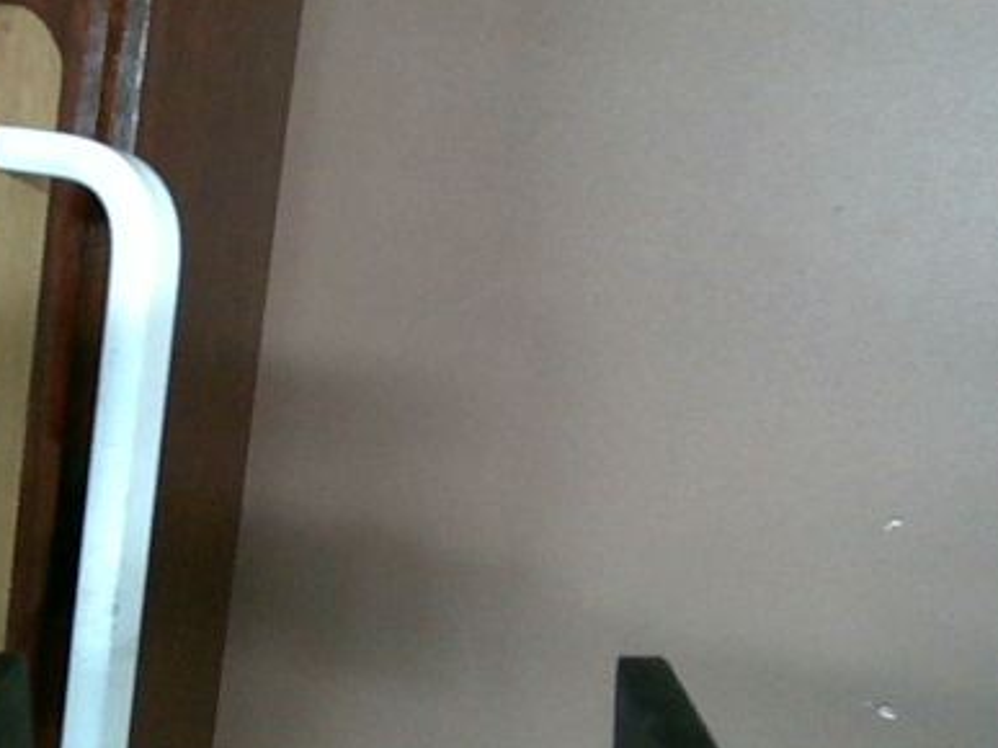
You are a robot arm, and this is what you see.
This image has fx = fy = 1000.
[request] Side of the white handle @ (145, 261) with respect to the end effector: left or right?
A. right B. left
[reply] B
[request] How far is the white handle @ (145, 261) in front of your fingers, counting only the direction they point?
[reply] 1.1 cm
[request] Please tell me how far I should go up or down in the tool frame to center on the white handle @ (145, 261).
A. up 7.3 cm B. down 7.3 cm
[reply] A
